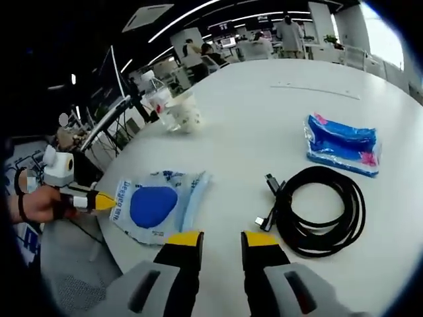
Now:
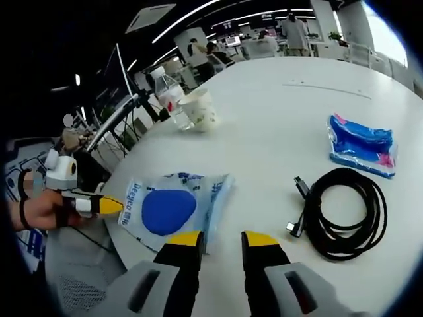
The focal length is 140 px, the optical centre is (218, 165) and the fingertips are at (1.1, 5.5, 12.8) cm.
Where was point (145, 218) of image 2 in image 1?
[132, 214]
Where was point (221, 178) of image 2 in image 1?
[197, 175]
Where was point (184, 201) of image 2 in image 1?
[167, 196]
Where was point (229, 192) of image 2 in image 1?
[205, 188]
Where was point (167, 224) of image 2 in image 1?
[151, 218]
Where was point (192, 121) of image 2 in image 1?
[178, 122]
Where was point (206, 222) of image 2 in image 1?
[184, 215]
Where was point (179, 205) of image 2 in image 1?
[162, 200]
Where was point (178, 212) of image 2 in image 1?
[161, 207]
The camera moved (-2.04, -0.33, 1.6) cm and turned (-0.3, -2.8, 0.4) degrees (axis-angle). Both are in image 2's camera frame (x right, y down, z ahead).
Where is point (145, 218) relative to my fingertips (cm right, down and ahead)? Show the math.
Match in image 1: (132, 214)
Lens distortion: too large to triangulate
Depth: about 19.4 cm
Right of the camera: about -11.9 cm
Down from the camera: about 8.8 cm
Offset = (right, down, depth) - fingertips = (-11.9, 8.8, 19.4) - (1.1, 5.5, 12.8) = (-13.0, 3.3, 6.6) cm
Would the fingertips close on that exact spot? no
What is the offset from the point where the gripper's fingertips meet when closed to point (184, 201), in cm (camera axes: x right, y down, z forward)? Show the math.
Match in image 1: (167, 196)
Lens distortion: small
Corrected for the turn = (167, 196) rotated by (0.3, 2.8, -0.4) degrees = (175, 195)
Parallax in x = 175 - 184 = -9 px, too small to triangulate
Depth: about 18.8 cm
Right of the camera: about -4.7 cm
Down from the camera: about 5.0 cm
Offset = (right, down, depth) - fingertips = (-4.7, 5.0, 18.8) - (1.1, 5.5, 12.8) = (-5.8, -0.5, 6.0) cm
Would the fingertips close on that exact spot? no
